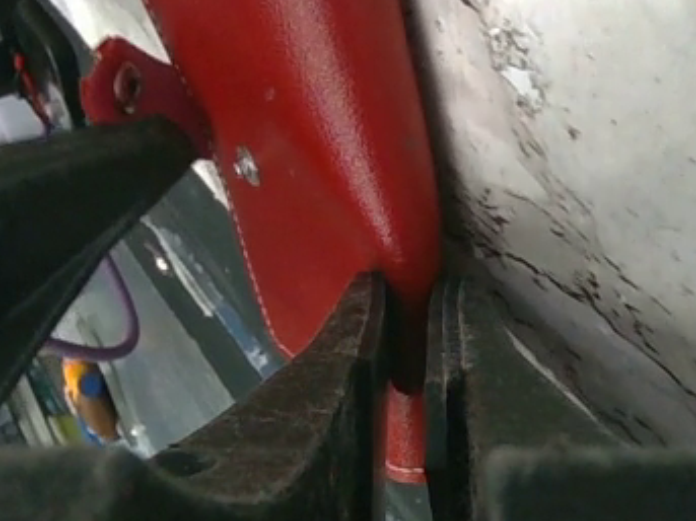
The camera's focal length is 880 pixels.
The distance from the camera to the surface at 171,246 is 0.36m.
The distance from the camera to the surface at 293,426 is 0.09m.
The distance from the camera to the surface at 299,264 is 0.17m.
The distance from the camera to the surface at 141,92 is 0.17m.
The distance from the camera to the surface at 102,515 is 0.03m.
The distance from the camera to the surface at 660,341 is 0.11m.
